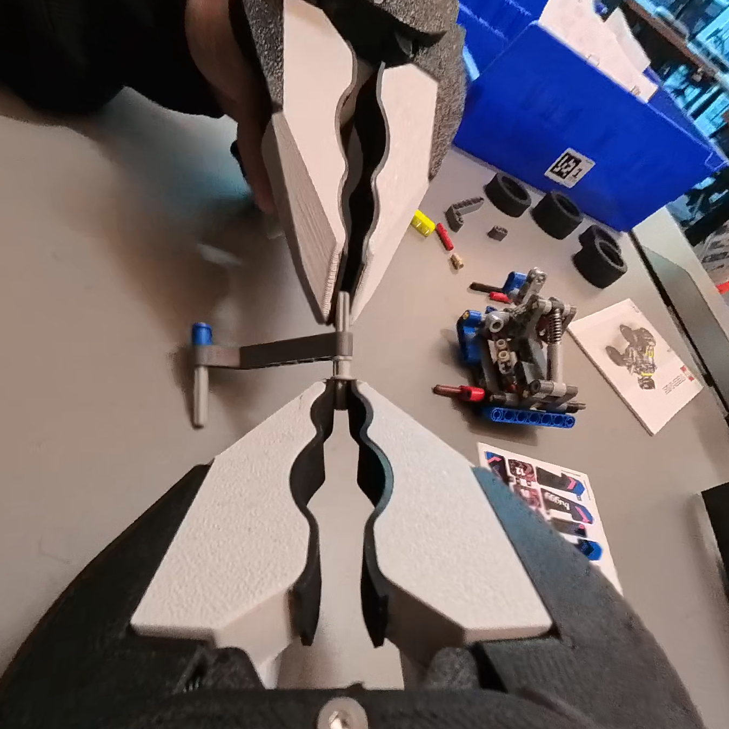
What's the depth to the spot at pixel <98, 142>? About 22.8 centimetres from the camera.
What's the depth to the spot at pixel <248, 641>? About 6.0 centimetres from the camera.
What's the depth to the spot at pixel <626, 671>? About 5.5 centimetres from the camera.
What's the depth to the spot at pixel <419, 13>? About 18.0 centimetres from the camera.
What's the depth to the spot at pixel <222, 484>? About 8.5 centimetres from the camera.
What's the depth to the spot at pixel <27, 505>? About 12.3 centimetres from the camera.
